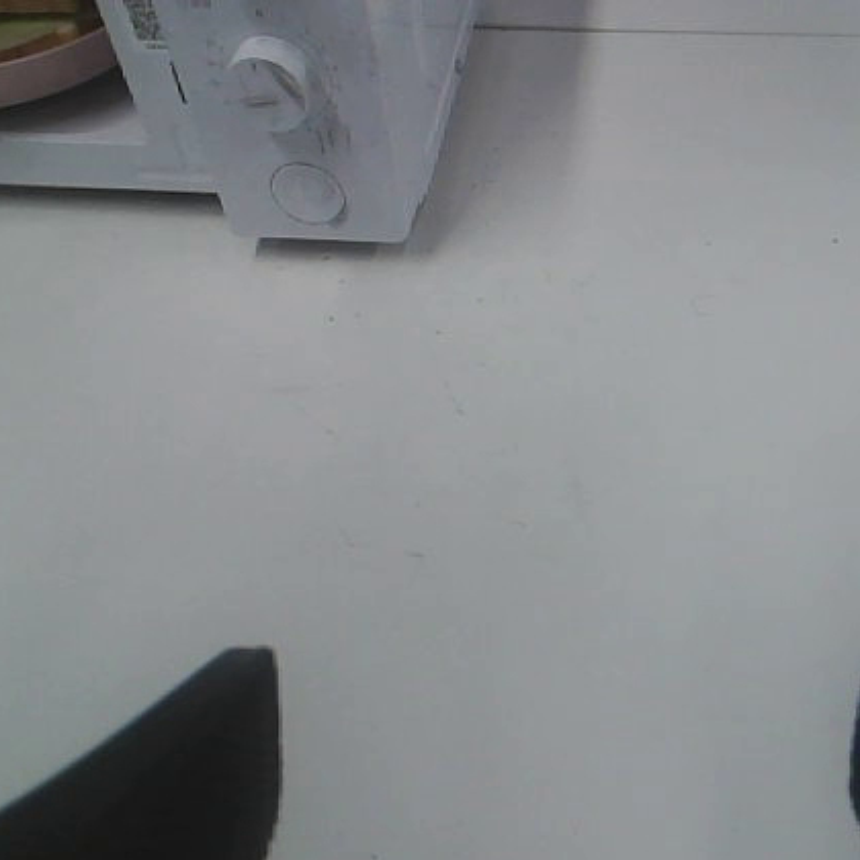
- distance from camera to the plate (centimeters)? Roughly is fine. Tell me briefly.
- About 52 cm from the camera.
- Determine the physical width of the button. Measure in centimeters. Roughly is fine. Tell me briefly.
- Roughly 4 cm.
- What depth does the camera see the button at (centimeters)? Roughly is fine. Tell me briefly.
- 51 cm or so.
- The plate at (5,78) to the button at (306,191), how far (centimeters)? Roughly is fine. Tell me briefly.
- Around 16 cm.
